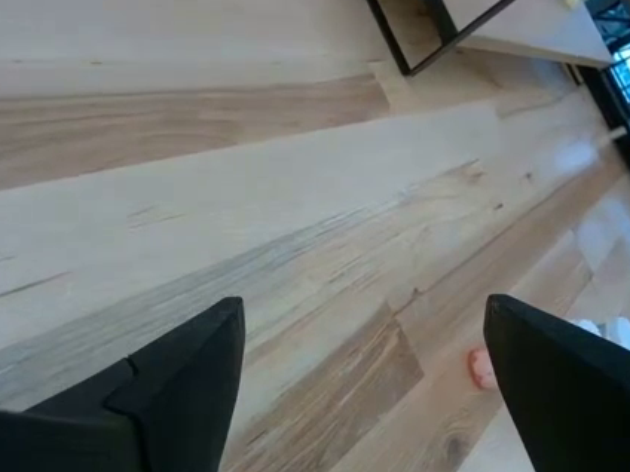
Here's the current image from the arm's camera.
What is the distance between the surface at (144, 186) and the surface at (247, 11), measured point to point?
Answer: approx. 0.123 meters
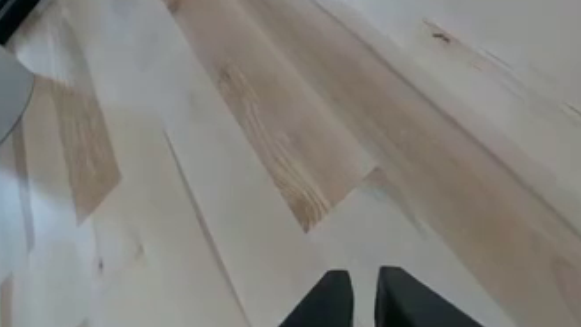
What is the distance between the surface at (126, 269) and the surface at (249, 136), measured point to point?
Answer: approx. 0.102 meters
